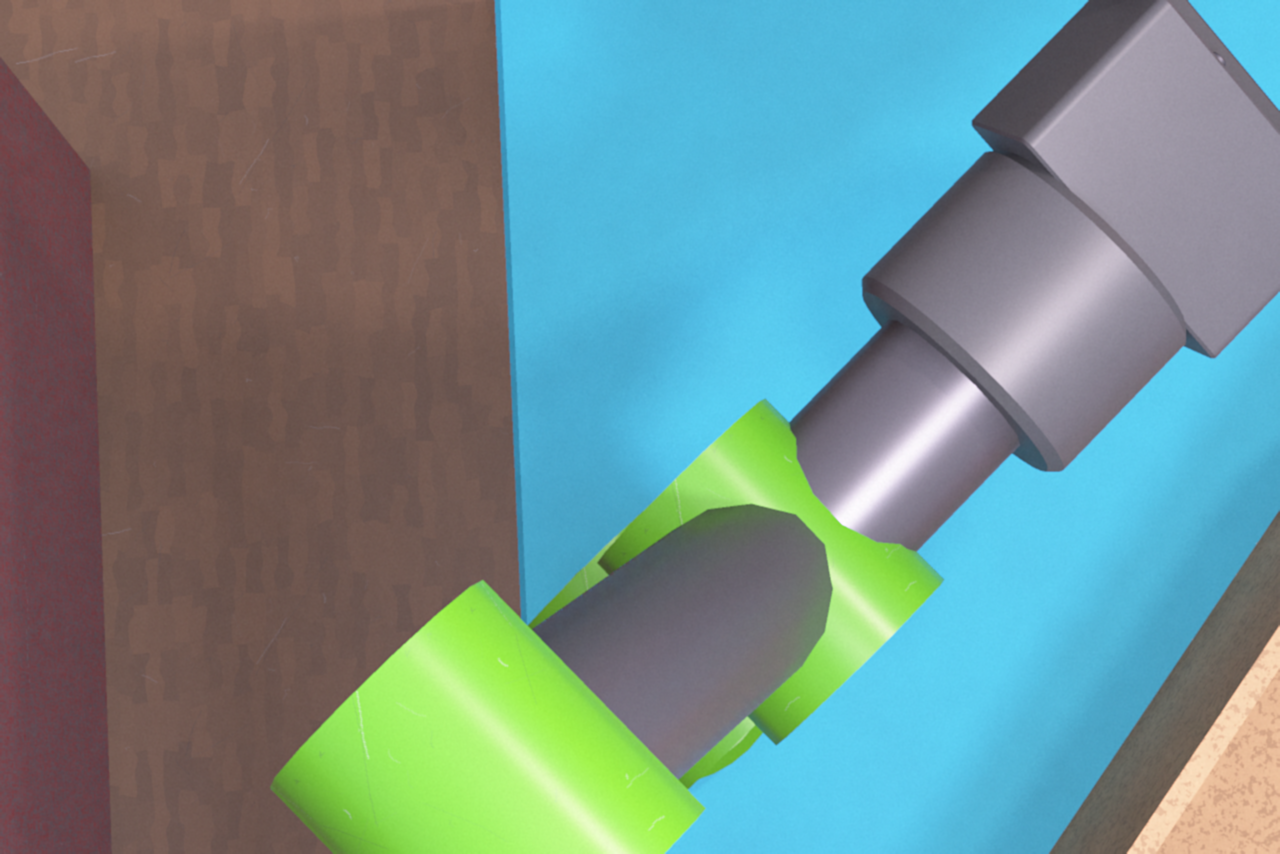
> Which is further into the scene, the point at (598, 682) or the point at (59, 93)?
the point at (59, 93)
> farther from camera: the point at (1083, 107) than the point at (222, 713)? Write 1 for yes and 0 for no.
0
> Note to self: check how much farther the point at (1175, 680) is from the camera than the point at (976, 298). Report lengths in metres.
about 0.28 m
